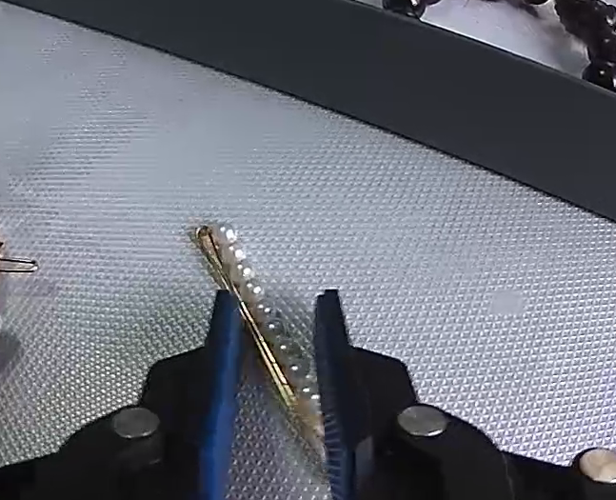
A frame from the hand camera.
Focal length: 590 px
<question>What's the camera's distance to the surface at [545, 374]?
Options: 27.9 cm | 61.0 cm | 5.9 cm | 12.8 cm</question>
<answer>12.8 cm</answer>
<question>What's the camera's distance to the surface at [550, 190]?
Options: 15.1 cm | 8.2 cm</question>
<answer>15.1 cm</answer>
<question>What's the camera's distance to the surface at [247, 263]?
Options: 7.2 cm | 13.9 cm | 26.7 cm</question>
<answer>13.9 cm</answer>
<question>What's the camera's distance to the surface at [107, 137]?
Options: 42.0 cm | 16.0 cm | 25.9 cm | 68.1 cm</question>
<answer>16.0 cm</answer>
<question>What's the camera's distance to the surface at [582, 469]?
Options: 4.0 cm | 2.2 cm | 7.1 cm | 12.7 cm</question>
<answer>7.1 cm</answer>
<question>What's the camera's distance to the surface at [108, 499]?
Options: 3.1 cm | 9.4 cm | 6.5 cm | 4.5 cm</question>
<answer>6.5 cm</answer>
